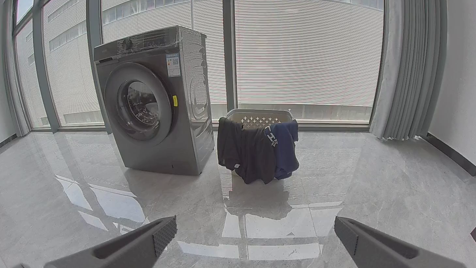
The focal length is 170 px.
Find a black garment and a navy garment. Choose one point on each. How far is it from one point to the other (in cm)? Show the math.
Black garment: pixel (245, 151), depth ≈ 87.0 cm
Navy garment: pixel (284, 136), depth ≈ 81.1 cm
Difference across the image ≈ 20.7 cm
Depth difference = 87.0 - 81.1 = 5.9 cm
Straight-line distance = sqrt(difference across the image^2 + depth difference^2) = sqrt(20.7^2 + 5.9^2) = 21.5 cm
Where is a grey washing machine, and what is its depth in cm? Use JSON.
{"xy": [151, 75], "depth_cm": 71.7}
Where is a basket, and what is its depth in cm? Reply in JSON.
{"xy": [254, 118], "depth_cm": 109.2}
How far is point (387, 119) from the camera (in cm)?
129.1
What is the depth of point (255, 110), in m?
1.069
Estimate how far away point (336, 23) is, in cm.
125.4
